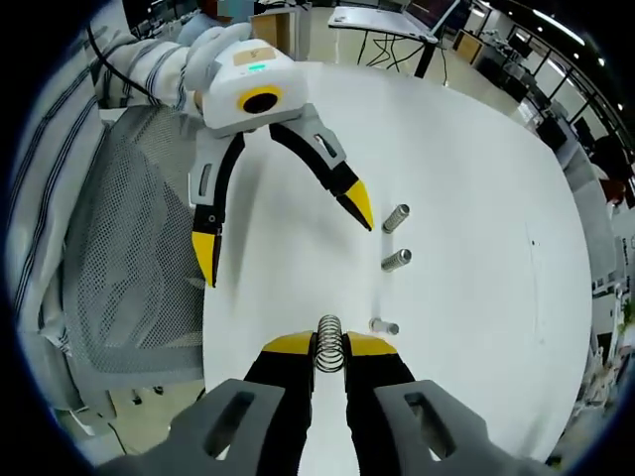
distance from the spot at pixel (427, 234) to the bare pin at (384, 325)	146 mm
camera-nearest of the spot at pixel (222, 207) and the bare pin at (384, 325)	the spot at pixel (222, 207)
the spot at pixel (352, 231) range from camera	261 mm
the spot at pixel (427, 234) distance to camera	267 mm
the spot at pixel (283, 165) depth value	286 mm
